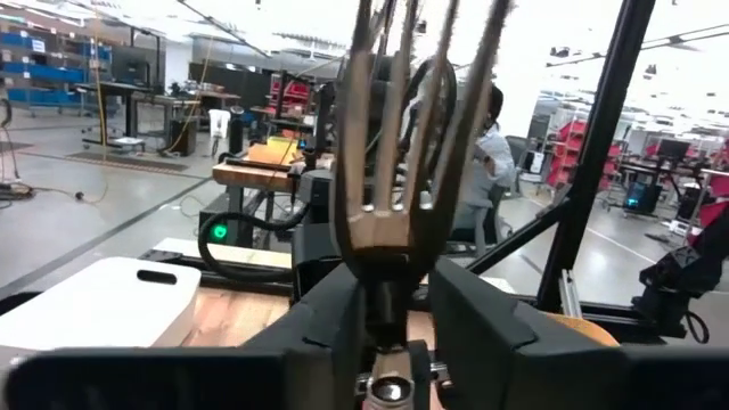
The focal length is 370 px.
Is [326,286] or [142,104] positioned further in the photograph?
[142,104]

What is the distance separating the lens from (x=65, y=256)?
2322mm

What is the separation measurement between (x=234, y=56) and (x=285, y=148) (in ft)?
10.973

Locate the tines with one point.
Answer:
(428, 125)

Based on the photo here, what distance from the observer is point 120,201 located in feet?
11.118

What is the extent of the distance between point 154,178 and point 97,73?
1686mm

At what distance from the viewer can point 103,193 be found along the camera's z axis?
138.08 inches

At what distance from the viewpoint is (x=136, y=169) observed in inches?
174.69

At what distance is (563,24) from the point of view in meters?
4.451

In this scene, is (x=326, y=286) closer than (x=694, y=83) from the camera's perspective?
Yes

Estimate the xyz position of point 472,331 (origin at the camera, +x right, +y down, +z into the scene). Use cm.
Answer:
(2.1, 2.5, 7.5)

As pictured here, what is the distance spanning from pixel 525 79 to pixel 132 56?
16.262 feet

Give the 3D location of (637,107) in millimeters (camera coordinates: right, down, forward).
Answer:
(3534, -1313, 4771)

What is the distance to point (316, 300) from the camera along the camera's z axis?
74 mm

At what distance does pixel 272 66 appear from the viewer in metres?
4.827

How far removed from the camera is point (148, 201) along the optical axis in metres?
3.492

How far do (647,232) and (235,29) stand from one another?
602.4 cm
